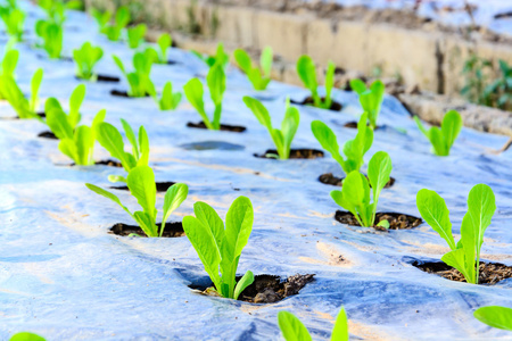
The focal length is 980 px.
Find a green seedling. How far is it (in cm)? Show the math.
Location: (222, 243)
Opposite edges: (208, 205), (231, 298)
Span in pixels = √((231 − 208)² + (298 − 205)²) = 96 px
Physical span ≈ 6.7 cm
Depth = focal length × physical span ÷ span in pixels = 980 × 6.7 ÷ 96 = 68.4 cm
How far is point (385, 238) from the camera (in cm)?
80.5
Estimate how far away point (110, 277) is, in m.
0.704
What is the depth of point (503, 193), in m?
0.911
